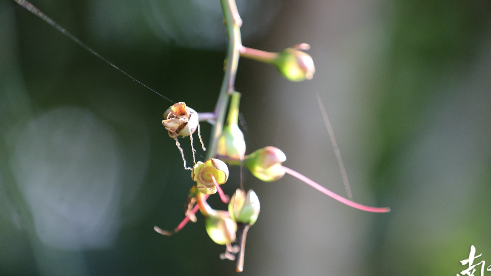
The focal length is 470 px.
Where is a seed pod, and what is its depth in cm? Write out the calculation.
Pixel: (232, 133)
Edges: (231, 157), (234, 91)
Size in the image = √((234 − 231)² + (157 − 91)²) = 66 px
Real size ≈ 2.1 cm
Depth = focal length × real size ÷ size in the image = 470 × 2.1 ÷ 66 = 15.0 cm
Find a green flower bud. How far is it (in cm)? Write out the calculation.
Pixel: (286, 61)
Edges: (240, 50), (314, 68)
Size in the image = √((314 − 240)² + (68 − 50)²) = 76 px
Real size ≈ 2.7 cm
Depth = focal length × real size ÷ size in the image = 470 × 2.7 ÷ 76 = 16.7 cm
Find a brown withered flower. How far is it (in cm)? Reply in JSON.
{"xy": [180, 120], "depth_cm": 13.5}
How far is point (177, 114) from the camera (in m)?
0.137
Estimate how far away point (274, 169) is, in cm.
15.2
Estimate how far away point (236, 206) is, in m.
0.141
